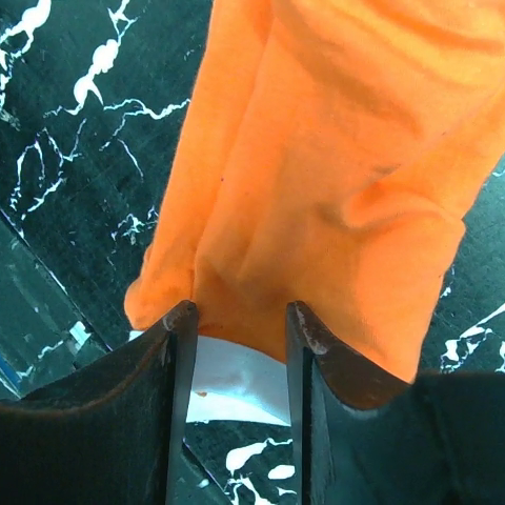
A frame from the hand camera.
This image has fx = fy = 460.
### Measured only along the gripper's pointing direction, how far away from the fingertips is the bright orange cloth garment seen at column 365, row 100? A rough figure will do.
I'd say 0.03 m.

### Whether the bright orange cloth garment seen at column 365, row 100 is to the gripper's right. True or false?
true

